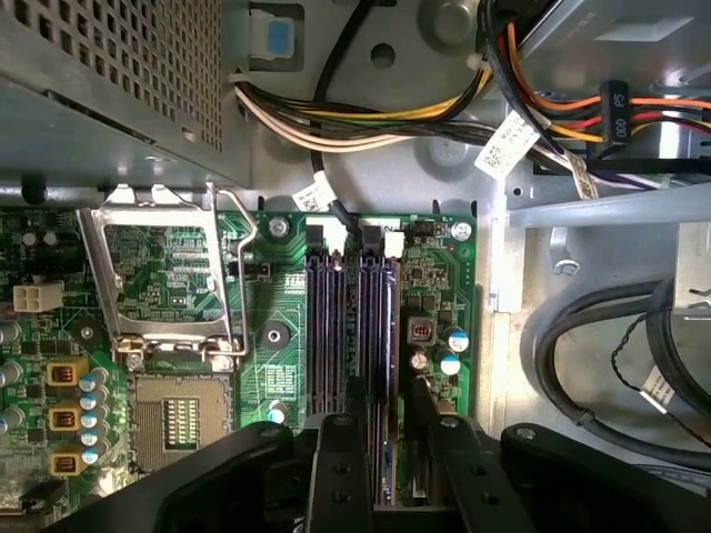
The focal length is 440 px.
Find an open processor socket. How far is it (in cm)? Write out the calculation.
Pixel: (178, 416)
Edge pixels: (131, 422), (231, 422)
Size in pixels = 231 − 131 = 100 px
Physical size ≈ 4.0 cm
Depth = focal length × physical size ÷ size in pixels = 440 × 4.0 ÷ 100 = 17.6 cm
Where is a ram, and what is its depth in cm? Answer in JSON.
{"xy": [384, 322], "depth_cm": 16.5}
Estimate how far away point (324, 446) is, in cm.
10.5
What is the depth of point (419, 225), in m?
0.173
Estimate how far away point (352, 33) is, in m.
0.175
